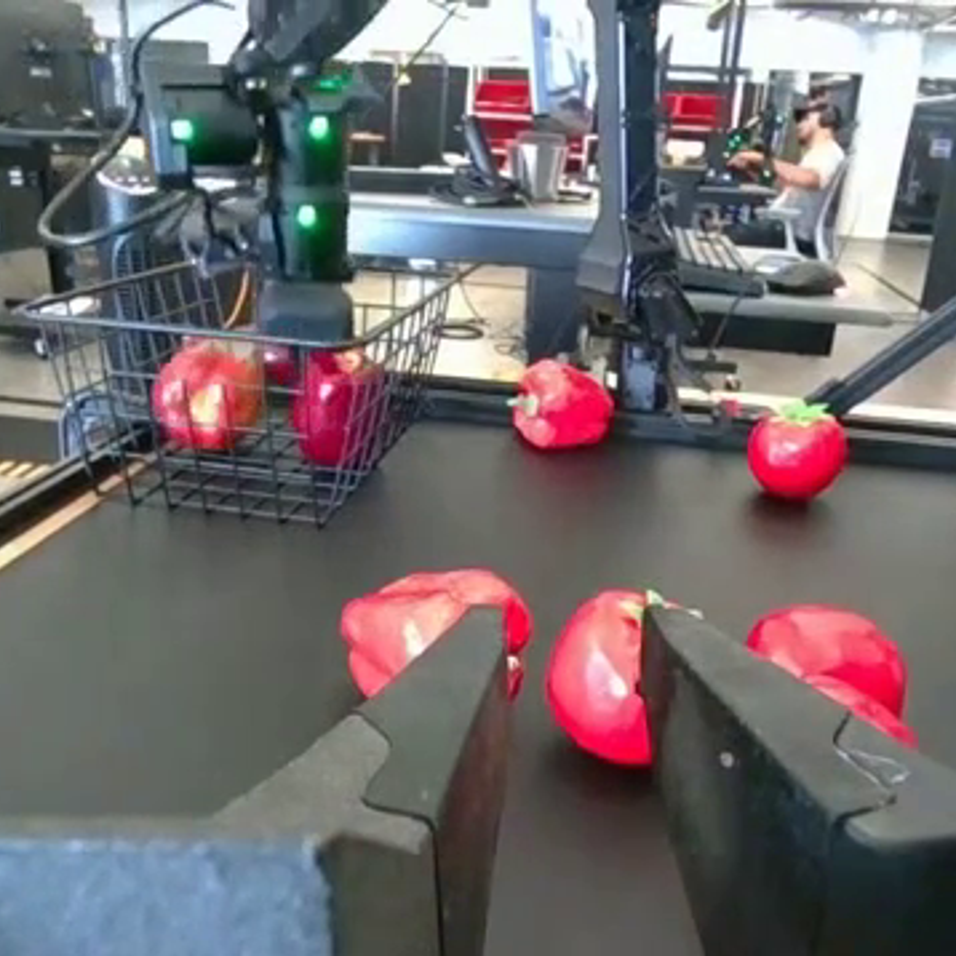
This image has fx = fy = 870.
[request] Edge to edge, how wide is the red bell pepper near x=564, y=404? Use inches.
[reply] About 3.2 in
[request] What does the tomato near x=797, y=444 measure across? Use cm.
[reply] About 6.9 cm
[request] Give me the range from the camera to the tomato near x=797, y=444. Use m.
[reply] About 0.605 m
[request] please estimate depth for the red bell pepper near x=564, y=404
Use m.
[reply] About 0.688 m
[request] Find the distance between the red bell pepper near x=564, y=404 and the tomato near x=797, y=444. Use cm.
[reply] About 18.1 cm
